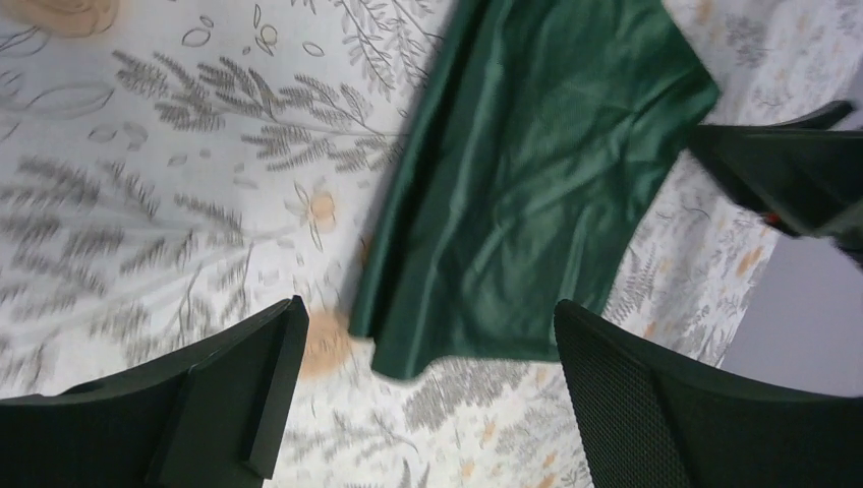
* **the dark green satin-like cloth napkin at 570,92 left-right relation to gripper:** right
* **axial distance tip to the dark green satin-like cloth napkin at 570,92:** 0.15 meters
